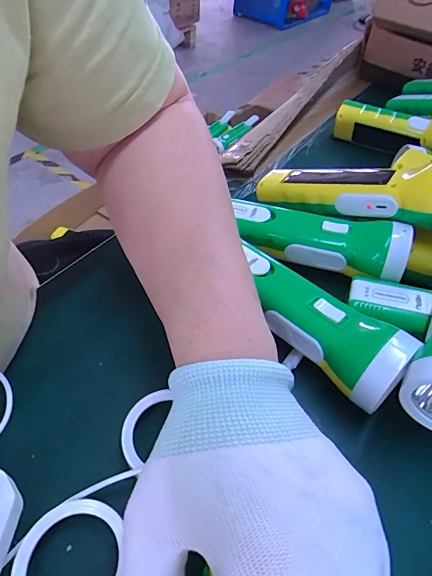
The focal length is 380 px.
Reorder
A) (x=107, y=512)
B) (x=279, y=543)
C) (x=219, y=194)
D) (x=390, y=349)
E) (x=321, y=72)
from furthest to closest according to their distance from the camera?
(x=321, y=72) → (x=219, y=194) → (x=390, y=349) → (x=107, y=512) → (x=279, y=543)

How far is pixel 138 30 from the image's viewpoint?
8.44 inches

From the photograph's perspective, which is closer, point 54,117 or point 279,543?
point 279,543

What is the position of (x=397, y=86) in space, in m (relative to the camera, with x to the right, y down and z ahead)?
(0.262, -0.292, 0.557)

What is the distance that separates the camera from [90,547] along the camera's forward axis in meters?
0.192

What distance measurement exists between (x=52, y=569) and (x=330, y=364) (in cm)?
18.2

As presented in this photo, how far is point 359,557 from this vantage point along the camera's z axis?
13.5cm

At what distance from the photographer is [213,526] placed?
13.1 cm

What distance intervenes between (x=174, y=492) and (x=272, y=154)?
384 millimetres

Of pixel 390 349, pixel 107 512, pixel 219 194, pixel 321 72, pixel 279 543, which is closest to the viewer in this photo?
pixel 279 543

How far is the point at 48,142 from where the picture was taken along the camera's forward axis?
0.223m

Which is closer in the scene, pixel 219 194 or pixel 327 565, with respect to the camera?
pixel 327 565

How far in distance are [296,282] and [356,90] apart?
1.577 ft

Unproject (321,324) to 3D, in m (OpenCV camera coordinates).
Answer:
(0.067, 0.023, 0.244)

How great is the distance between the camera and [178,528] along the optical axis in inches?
5.55

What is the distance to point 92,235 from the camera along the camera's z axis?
0.645 m

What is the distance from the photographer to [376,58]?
652mm

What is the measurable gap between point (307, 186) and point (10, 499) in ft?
0.991

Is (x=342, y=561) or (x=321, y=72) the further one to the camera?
(x=321, y=72)

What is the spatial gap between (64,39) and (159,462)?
0.195 m

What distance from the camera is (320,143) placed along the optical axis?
1.581 feet

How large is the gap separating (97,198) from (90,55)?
749mm

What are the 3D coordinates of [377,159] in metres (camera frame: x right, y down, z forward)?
(0.182, -0.145, 0.433)
